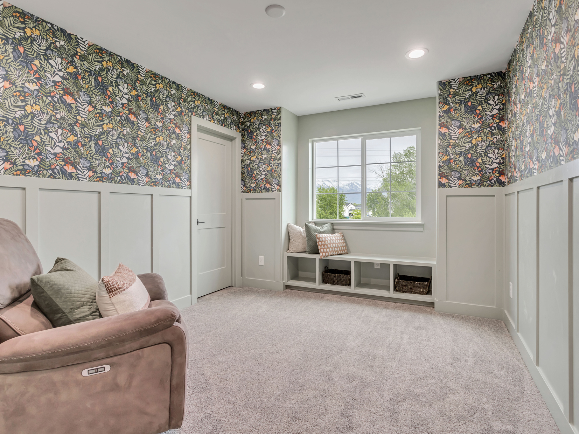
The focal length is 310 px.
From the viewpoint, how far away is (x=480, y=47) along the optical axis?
2.54m

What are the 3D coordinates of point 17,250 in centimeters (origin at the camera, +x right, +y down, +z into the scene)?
(-132, 16, 156)

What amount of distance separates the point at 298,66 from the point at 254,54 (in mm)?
444

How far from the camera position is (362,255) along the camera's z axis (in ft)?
13.1

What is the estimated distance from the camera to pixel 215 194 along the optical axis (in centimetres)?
411

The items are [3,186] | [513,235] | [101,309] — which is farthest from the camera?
[513,235]

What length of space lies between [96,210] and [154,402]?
5.88 ft

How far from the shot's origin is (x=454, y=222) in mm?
3136

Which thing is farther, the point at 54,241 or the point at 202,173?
the point at 202,173

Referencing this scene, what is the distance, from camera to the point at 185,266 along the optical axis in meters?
3.53

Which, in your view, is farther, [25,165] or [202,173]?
[202,173]

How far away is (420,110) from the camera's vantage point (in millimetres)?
3806

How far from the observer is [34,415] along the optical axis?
1192mm

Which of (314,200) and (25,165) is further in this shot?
(314,200)

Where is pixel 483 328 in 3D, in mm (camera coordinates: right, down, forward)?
(1729, 996, 2737)

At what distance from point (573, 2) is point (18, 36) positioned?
3174 millimetres

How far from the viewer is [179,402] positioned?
1.42 metres

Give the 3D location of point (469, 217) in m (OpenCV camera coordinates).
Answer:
(1.80, 0.01, 3.07)

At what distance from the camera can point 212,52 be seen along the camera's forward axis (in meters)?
2.71

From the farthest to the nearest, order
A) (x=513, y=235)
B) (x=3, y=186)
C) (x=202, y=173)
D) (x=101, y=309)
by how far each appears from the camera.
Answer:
(x=202, y=173), (x=513, y=235), (x=3, y=186), (x=101, y=309)

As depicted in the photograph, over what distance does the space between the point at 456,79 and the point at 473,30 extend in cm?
91

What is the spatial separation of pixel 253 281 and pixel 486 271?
279 cm

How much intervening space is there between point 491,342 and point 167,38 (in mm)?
3516
